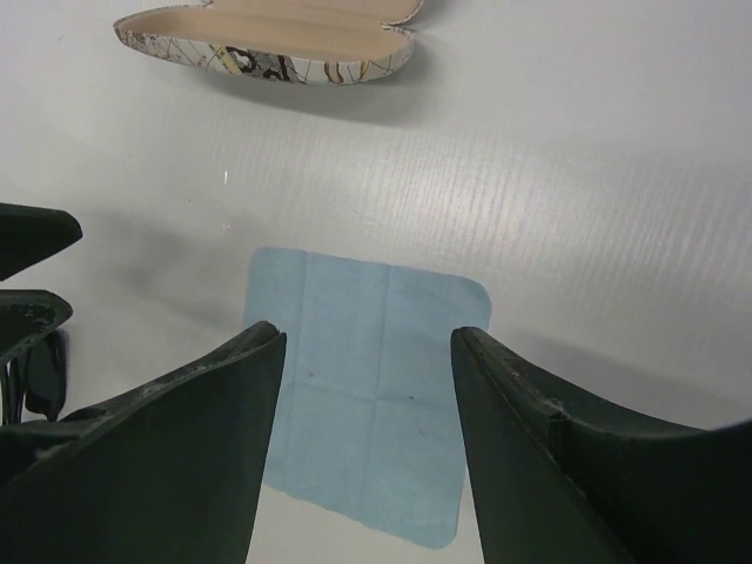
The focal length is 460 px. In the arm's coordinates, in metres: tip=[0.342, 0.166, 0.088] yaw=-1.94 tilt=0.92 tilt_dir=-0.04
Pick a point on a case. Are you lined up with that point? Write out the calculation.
Case: pixel (303, 41)
Going straight down, the gripper lands at: (434, 314)
Error right in the picture: about -0.071 m
Error up in the picture: about 0.144 m
Picture right, in the arm's axes = (cos(yaw), sin(yaw)) = (cos(-1.94), sin(-1.94)) = (-0.361, -0.933)
Picture up, in the arm's axes = (-sin(yaw), cos(yaw)) = (0.933, -0.361)
Move = error right * picture right + error up * picture up = -0.071 * (-0.361, -0.933) + 0.144 * (0.933, -0.361) = (0.160, 0.014) m
Goal = tip + move = (0.342, 0.166) + (0.160, 0.014) = (0.502, 0.180) m
Distance to move = sqrt(0.160^2 + 0.014^2) = 0.161 m
Lined up (within 0.02 m)? 0.161 >= 0.02, so no
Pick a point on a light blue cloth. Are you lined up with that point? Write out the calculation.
Light blue cloth: pixel (367, 447)
Going straight down, the gripper lands at: (434, 314)
Error right in the picture: about -0.035 m
Error up in the picture: about -0.070 m
Picture right, in the arm's axes = (cos(yaw), sin(yaw)) = (cos(-1.94), sin(-1.94)) = (-0.361, -0.933)
Picture up, in the arm's axes = (-sin(yaw), cos(yaw)) = (0.933, -0.361)
Move = error right * picture right + error up * picture up = -0.035 * (-0.361, -0.933) + (-0.070) * (0.933, -0.361) = (-0.053, 0.058) m
Goal = tip + move = (0.342, 0.166) + (-0.053, 0.058) = (0.289, 0.224) m
Distance to move = sqrt((-0.053)^2 + 0.058^2) = 0.079 m
Lined up (within 0.02 m)? 0.079 >= 0.02, so no
